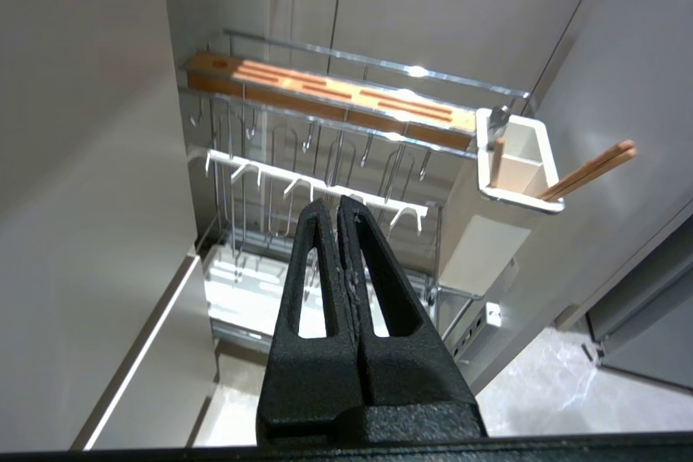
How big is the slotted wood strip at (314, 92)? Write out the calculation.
True size ≈ 35.1 cm
Opposite edges: (187, 64), (474, 129)
Size in the image = sqrt((474 - 187)^2 + (129 - 64)^2) = 294 px
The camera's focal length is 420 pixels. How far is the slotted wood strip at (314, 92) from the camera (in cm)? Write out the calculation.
Distance = focal length * true size / size in the image = 420 * 35.1 / 294 = 50.1 cm
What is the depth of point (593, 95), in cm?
43.2
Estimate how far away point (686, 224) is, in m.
0.724
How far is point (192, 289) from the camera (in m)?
0.521
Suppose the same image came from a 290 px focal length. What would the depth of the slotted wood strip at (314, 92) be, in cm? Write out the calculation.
Distance = focal length * true size / size in the image = 290 * 35.1 / 294 = 34.6 cm
